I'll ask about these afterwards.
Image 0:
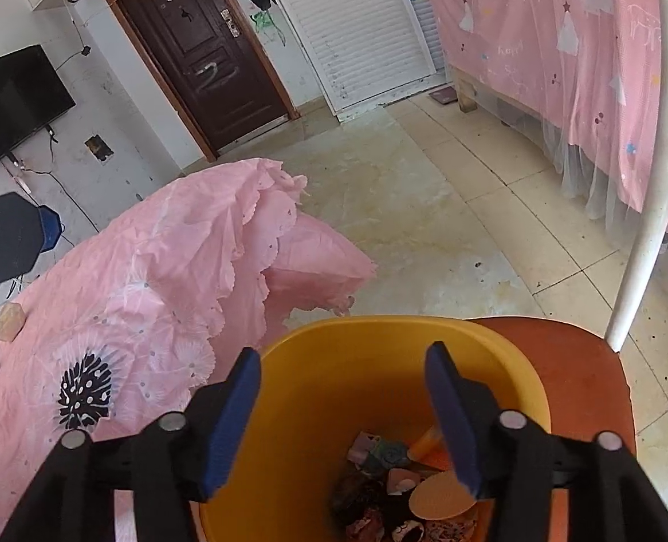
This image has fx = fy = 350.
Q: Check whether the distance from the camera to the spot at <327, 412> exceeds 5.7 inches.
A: Yes
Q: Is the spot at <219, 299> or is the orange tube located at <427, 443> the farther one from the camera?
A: The orange tube located at <427, 443>
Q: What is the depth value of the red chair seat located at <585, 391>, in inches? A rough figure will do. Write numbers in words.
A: Twelve inches
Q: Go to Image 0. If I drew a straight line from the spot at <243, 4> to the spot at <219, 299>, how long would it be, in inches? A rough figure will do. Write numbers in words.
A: One hundred eleven inches
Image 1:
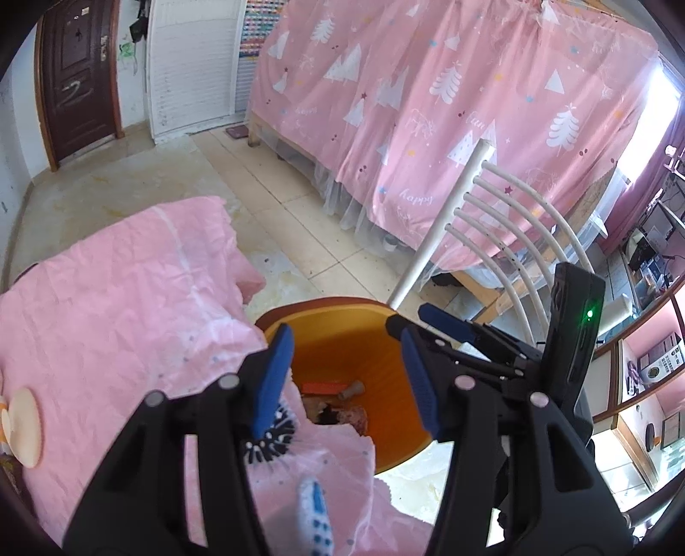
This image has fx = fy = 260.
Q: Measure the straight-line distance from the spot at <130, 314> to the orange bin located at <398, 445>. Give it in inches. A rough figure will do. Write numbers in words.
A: Thirteen inches
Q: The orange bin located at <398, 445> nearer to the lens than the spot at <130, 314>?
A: No
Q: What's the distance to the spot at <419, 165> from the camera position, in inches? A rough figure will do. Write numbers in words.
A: Forty inches
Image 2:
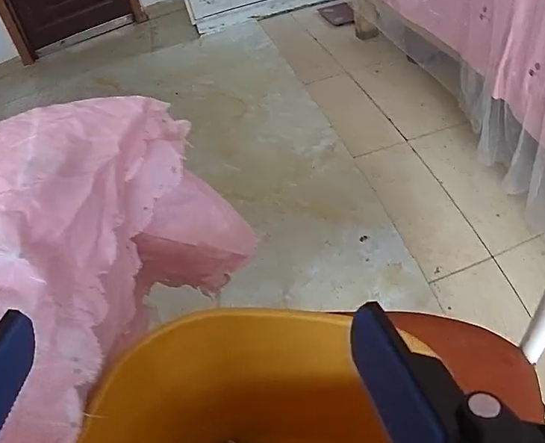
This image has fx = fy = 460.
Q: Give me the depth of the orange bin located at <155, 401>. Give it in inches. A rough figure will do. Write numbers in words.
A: Twelve inches
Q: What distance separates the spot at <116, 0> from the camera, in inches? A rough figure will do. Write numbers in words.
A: One hundred one inches
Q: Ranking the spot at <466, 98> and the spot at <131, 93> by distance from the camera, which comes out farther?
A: The spot at <131, 93>
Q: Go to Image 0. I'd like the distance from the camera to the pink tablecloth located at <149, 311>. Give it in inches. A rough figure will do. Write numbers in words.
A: Eight inches
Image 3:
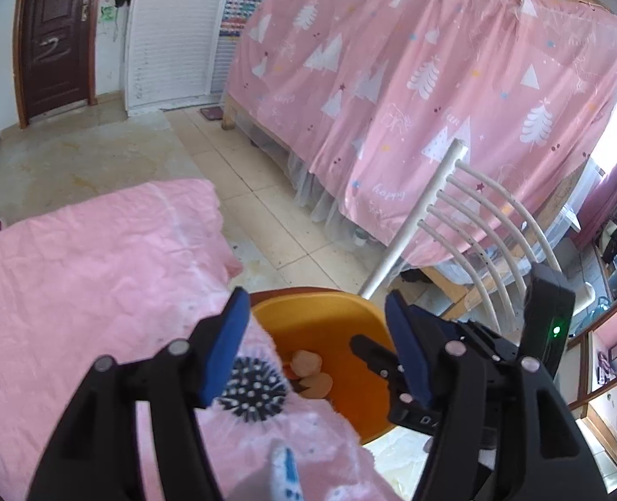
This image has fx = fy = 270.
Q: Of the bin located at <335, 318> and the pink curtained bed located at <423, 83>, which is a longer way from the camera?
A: The pink curtained bed
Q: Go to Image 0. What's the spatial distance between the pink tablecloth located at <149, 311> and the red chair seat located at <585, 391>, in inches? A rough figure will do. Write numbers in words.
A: Seventeen inches
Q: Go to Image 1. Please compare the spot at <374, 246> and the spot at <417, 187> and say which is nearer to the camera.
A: The spot at <417, 187>
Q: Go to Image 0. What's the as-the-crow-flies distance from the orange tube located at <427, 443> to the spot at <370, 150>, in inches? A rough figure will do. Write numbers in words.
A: Sixty-seven inches
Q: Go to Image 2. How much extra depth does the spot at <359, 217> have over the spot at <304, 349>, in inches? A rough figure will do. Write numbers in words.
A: Thirty-six inches
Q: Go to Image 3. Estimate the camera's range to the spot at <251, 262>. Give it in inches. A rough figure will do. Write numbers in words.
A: Forty-seven inches
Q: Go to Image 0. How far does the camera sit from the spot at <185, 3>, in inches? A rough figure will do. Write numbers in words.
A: Seventy-nine inches
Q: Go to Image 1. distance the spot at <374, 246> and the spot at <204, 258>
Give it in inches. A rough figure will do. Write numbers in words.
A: Forty-four inches
